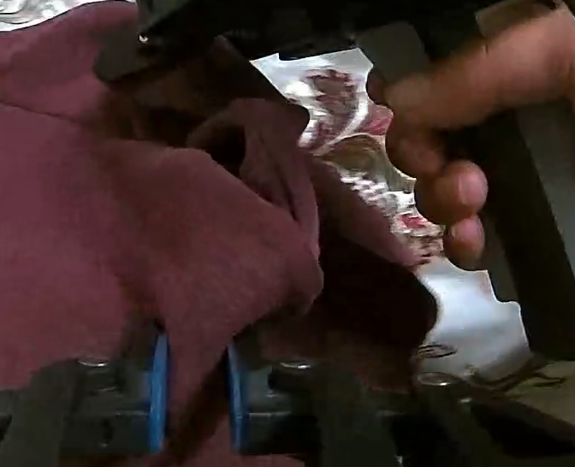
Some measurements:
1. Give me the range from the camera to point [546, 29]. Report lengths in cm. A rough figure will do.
14 centimeters
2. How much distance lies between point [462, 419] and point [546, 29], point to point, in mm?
100 millimeters
